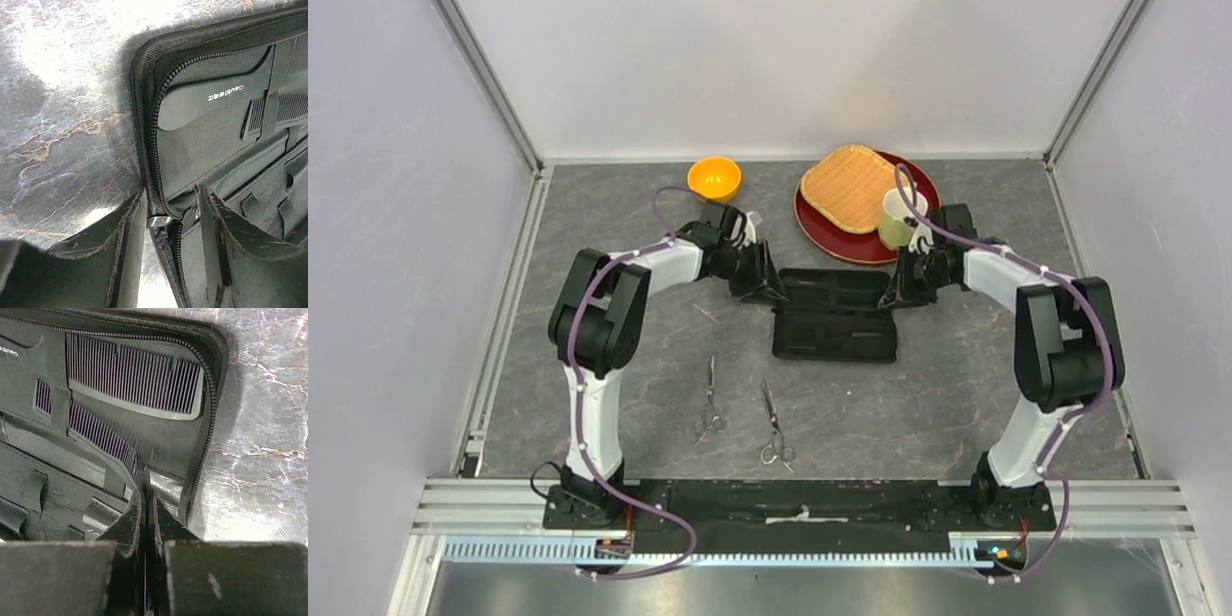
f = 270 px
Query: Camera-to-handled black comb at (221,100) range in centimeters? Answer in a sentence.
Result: I'd say 14.8 centimetres.
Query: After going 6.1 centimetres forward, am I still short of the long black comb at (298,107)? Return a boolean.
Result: true
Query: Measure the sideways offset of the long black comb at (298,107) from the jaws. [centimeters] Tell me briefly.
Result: Just about 9.8 centimetres to the right.
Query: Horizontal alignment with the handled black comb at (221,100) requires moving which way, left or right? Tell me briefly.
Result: Looks like right.
